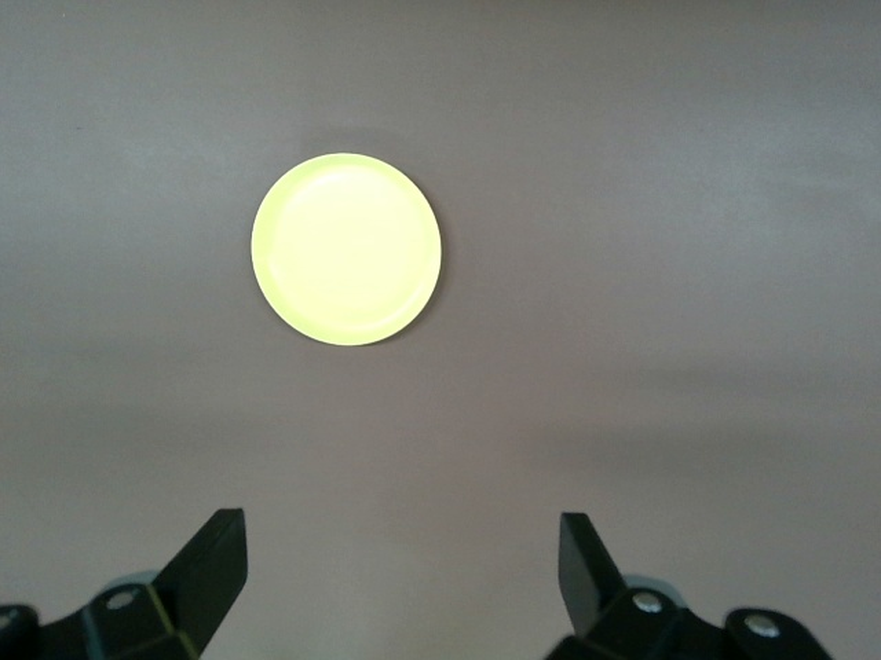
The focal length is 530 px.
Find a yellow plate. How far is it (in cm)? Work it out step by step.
Pixel: (347, 237)
Edge pixels: (346, 154), (346, 344)
Size in pixels = 344 - 154 = 190 px
Real size ≈ 18.5 cm
Distance from the camera = focal length * real size / size in pixels = 530 * 18.5 / 190 = 51.6 cm
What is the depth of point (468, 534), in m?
0.58
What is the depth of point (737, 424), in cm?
55.6
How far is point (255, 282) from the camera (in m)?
0.54
